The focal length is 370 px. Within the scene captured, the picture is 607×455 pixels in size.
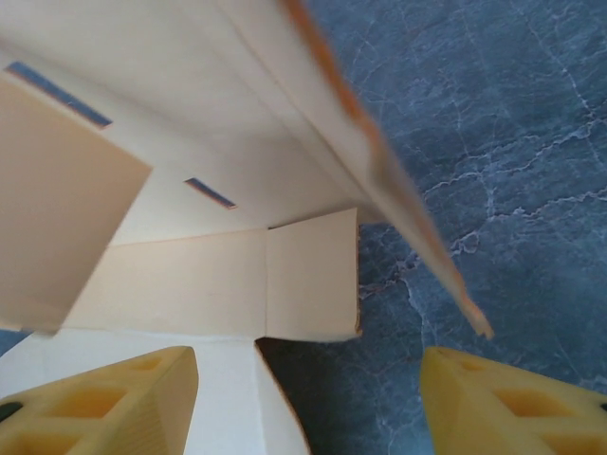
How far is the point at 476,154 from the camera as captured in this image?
11.6cm

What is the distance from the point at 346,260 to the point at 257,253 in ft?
0.128

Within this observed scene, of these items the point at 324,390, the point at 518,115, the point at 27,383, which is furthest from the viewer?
the point at 27,383

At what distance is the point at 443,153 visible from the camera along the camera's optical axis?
12.1 centimetres

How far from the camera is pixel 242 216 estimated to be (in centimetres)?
12.5

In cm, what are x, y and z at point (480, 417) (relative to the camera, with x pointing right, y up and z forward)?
(3.0, -3.4, 6.4)

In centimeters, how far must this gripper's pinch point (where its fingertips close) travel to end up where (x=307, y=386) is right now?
4.9

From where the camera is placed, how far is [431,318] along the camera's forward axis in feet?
0.390

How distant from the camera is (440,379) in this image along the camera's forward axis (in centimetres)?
8.1

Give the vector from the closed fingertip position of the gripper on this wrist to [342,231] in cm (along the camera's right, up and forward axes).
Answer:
(1.0, 3.3, 1.4)

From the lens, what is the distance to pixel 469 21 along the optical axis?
0.120m

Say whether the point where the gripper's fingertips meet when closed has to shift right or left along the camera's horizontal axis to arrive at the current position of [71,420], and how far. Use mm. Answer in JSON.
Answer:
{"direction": "left", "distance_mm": 39}

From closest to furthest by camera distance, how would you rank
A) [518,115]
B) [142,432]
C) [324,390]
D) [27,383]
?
[142,432] → [518,115] → [324,390] → [27,383]

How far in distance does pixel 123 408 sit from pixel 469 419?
6.2 cm

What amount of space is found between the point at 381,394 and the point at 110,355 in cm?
12.3

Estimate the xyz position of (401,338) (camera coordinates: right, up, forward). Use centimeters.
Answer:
(3.1, -3.8, 12.2)

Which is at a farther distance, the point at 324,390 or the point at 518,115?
the point at 324,390

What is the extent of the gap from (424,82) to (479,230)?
0.053 m

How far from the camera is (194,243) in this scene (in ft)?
0.479

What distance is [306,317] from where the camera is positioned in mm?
112

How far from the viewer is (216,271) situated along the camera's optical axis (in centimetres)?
13.9

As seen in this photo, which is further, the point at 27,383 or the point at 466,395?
the point at 27,383

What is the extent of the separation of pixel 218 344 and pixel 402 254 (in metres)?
0.077

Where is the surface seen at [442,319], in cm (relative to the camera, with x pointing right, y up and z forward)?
(4.3, -3.0, 11.7)

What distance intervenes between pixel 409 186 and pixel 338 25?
2.71 inches

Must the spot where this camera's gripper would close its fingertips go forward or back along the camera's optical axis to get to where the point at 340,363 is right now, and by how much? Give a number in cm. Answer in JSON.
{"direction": "forward", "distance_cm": 3.8}
